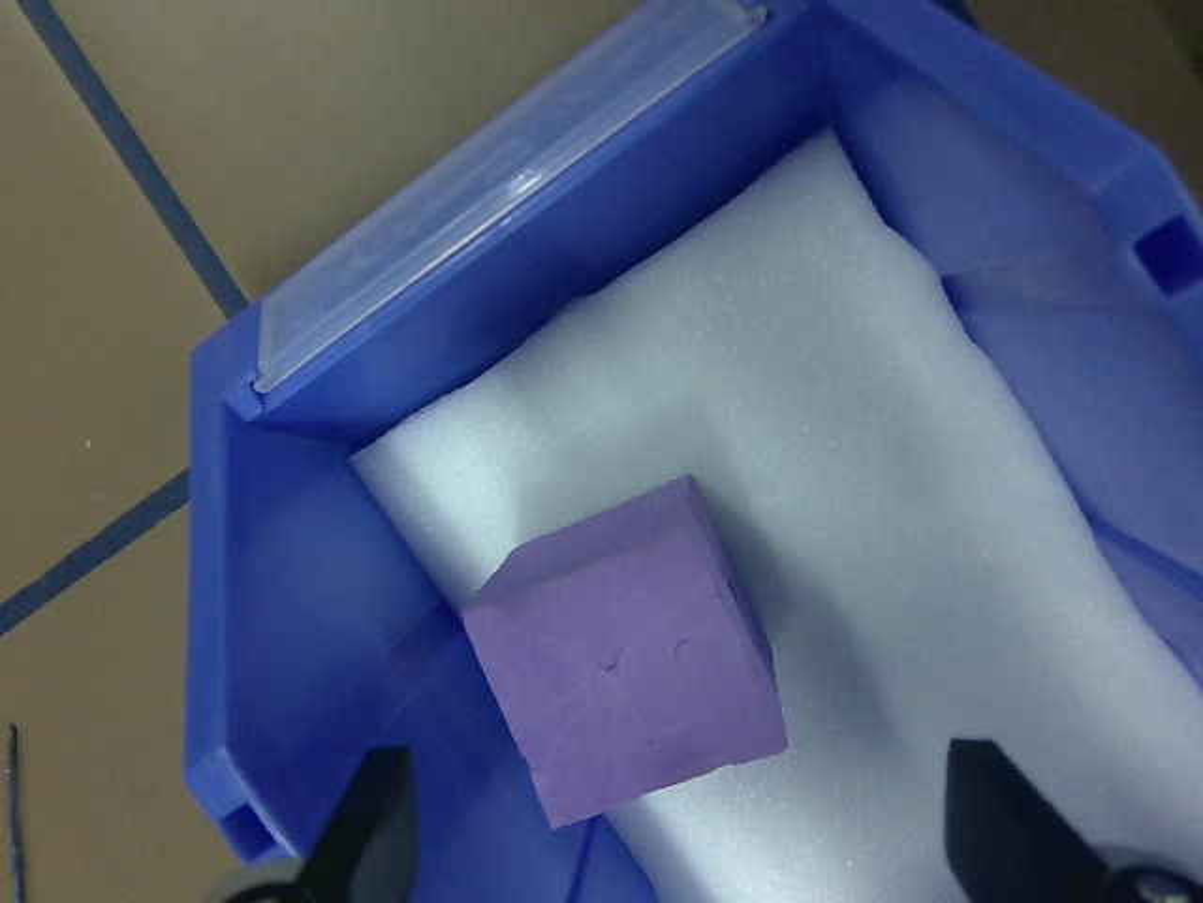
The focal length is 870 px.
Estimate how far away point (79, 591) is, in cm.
32.5
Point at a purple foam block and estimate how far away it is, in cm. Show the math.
Position in the image: (626, 649)
Edge pixels: (502, 712), (747, 608)
Apparent size = sqrt((747 - 502)^2 + (712 - 608)^2) = 266 px
True size ≈ 6.3 cm
Distance from the camera = focal length * true size / apparent size = 870 * 6.3 / 266 = 20.6 cm
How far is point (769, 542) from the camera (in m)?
0.256
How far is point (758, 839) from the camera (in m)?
0.267
